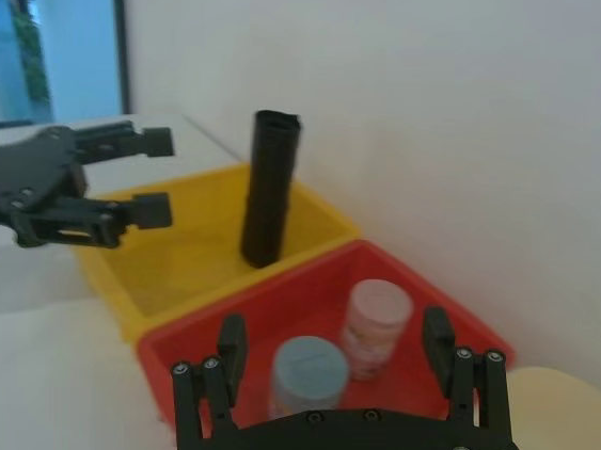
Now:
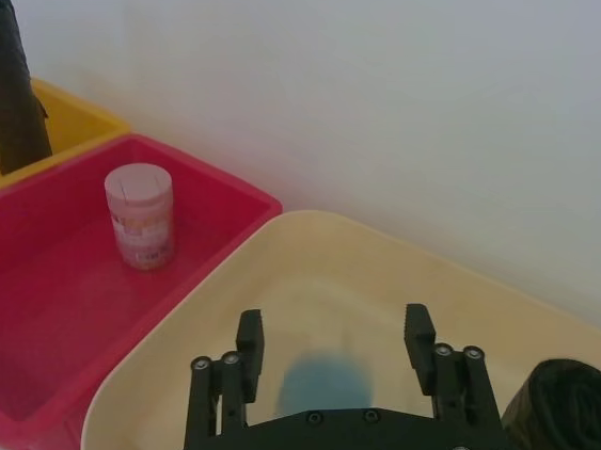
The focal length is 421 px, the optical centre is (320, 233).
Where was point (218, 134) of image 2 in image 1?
[436, 252]
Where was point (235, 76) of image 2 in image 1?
[475, 206]
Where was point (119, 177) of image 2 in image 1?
[365, 295]
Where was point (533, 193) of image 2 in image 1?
out of view
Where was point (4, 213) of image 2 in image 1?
[259, 305]
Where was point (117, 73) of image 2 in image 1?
[348, 175]
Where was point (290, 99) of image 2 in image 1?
[534, 241]
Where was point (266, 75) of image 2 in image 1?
[512, 213]
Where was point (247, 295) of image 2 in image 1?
hidden
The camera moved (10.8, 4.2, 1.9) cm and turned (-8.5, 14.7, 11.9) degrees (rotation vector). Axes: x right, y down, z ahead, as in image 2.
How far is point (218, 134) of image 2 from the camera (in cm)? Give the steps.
In image 1: (436, 252)
Lens distortion: small
Corrected for the turn = (436, 252) rotated by (8.5, -14.7, -11.9) degrees = (321, 177)
Shift in x = 321 - 218 = 103 px
Pixels from centre = 321 - 320 = 1 px
Depth = (focal length * move right - pixels from centre * move ahead) / shift = (421 * 10.8 - 1 * 1.9) / 103 = (4546.8 - 1.9) / 103 = 4544.9 / 103 = 44.1 cm
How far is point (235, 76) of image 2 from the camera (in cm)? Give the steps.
In image 1: (475, 206)
Lens distortion: small
Corrected for the turn = (475, 206) rotated by (8.5, -14.7, -11.9) degrees = (349, 126)
Shift in x = 349 - 235 = 114 px
Pixels from centre = 349 - 320 = 29 px
Depth = (focal length * move right - pixels from centre * move ahead) / shift = (421 * 10.8 - 29 * 1.9) / 114 = (4546.8 - 55.1) / 114 = 4491.7 / 114 = 39.4 cm
